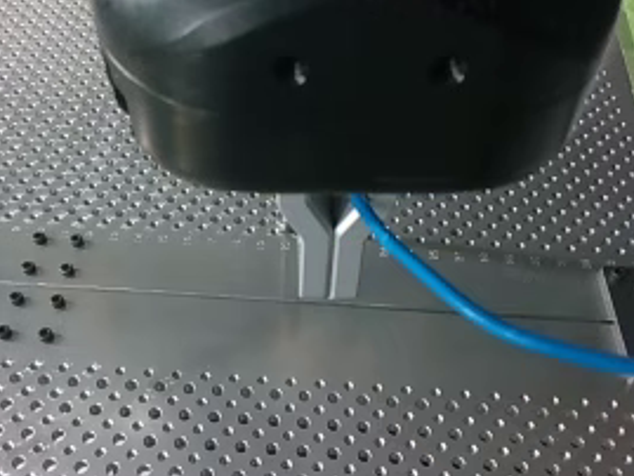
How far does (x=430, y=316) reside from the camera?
540 mm

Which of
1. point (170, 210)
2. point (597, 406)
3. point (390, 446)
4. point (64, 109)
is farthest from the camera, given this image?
point (64, 109)

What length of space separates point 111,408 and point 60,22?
1.560 ft

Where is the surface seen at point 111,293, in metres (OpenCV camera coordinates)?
(-0.156, 0.042, 0.535)

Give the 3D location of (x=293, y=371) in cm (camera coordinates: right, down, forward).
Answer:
(-1.7, 9.4, 50.1)

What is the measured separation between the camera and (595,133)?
2.266 feet

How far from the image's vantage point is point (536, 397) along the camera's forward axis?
1.645ft

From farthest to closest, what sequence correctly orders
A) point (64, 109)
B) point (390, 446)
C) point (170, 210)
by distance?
point (64, 109), point (170, 210), point (390, 446)

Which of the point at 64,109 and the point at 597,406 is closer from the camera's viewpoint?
the point at 597,406

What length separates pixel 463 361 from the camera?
20.30 inches

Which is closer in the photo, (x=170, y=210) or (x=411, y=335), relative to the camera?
(x=411, y=335)

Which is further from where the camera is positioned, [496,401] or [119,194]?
[119,194]

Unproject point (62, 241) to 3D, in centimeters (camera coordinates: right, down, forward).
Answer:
(-20.4, 0.3, 56.4)

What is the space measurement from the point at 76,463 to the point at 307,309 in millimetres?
193

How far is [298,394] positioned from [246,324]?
6.9 cm

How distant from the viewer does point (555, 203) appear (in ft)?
2.05

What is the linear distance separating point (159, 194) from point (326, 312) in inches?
7.23

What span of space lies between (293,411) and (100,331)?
15.3 cm

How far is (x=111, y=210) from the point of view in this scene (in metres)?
0.59

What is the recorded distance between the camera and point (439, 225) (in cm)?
60.1

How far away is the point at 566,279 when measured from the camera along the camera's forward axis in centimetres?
57.2

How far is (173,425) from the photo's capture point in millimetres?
468

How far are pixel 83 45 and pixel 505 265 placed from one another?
0.48m
